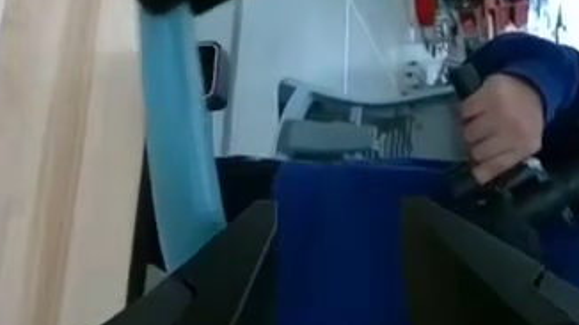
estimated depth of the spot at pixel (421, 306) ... 0.095 m.
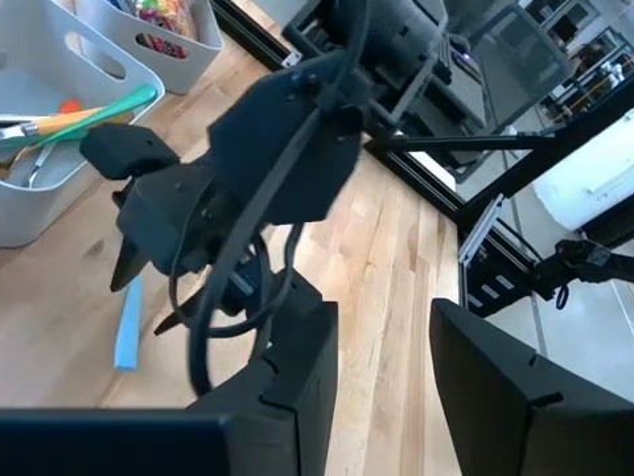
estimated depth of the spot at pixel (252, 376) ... 0.068 m.
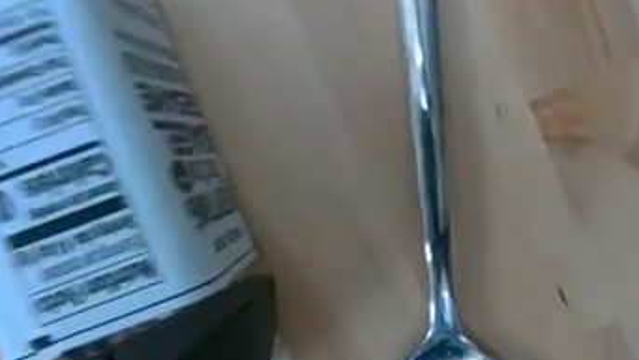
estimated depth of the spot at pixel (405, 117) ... 0.150 m.
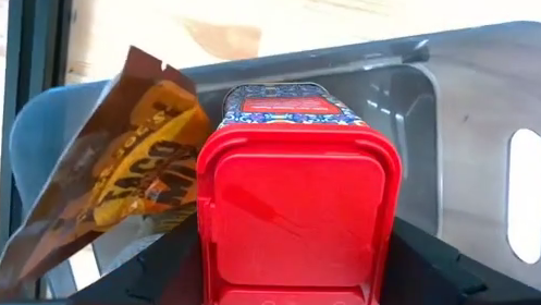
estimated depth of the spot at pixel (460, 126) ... 0.204 m.
